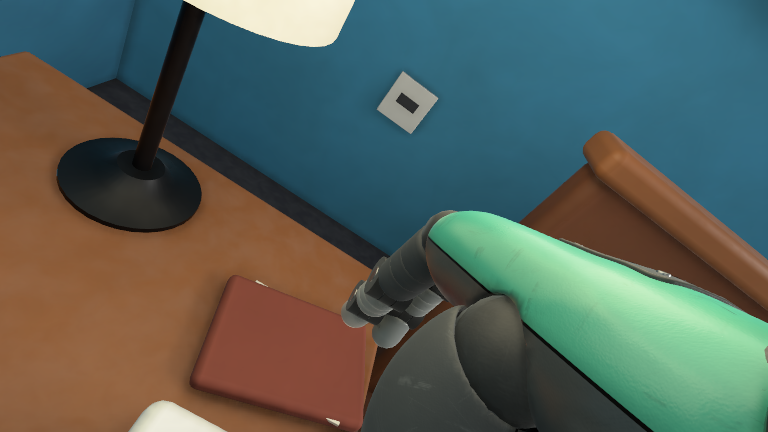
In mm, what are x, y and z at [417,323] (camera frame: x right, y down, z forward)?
(20, 65, 246)

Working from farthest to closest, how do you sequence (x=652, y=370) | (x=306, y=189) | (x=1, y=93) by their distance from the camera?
(x=306, y=189)
(x=1, y=93)
(x=652, y=370)

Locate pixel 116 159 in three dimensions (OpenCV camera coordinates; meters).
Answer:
(-0.363, -0.077, 0.552)

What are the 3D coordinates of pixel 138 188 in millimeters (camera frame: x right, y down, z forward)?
(-333, -37, 553)

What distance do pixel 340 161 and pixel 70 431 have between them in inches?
54.32

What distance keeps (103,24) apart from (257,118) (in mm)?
580

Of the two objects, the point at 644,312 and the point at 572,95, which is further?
the point at 572,95

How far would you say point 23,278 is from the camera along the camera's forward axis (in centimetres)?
43.2

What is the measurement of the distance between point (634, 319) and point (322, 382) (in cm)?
50.6

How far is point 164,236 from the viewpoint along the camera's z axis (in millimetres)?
562

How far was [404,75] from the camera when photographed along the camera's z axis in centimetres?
143.9

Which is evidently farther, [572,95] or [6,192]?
[572,95]

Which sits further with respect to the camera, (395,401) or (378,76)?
(378,76)

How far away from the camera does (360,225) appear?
1838 mm

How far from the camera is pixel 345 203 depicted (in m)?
1.789

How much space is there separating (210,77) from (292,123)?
1.163 ft

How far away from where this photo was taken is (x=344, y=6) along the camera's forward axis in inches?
15.73

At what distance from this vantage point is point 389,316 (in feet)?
0.812

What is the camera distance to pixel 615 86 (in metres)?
1.354

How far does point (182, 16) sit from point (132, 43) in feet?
4.660

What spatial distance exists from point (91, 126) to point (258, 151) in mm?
1118

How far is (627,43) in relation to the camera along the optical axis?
4.208 ft

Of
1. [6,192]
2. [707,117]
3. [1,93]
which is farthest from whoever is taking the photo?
[707,117]
